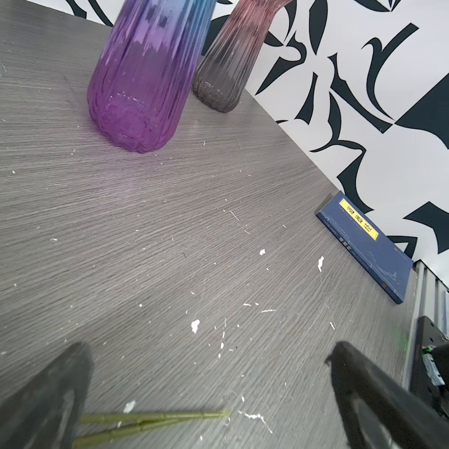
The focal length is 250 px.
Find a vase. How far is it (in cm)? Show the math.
Position in the image: (165, 30)
Opposite edges: (102, 52), (190, 81)
Size in the image = sqrt((190 - 102)^2 + (81 - 52)^2) = 93 px
Physical size ≈ 9.5 cm
Depth = focal length * physical size / size in the image = 250 * 9.5 / 93 = 25.5 cm
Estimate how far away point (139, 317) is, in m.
0.20
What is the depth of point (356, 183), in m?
0.63
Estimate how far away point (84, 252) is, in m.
0.20
